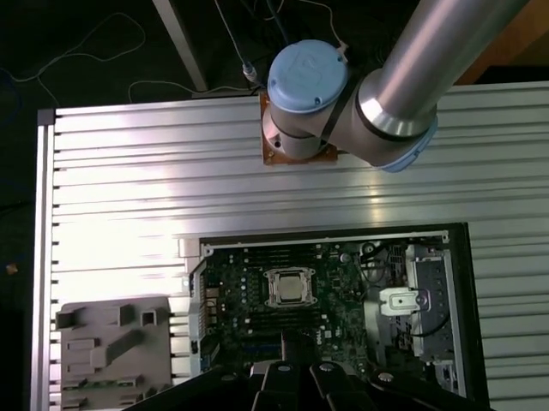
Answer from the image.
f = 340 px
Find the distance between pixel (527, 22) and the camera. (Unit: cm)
Roughly 116.4 cm from the viewpoint.
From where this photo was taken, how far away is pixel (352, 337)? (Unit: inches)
Around 26.0 in.
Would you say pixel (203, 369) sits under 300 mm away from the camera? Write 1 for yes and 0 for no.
0
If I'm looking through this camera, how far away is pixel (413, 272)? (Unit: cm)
Maybe 60.0 cm.
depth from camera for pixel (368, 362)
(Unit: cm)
Close to 65.3 cm.
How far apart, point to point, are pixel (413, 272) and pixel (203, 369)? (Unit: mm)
Roughly 389 mm in a straight line.
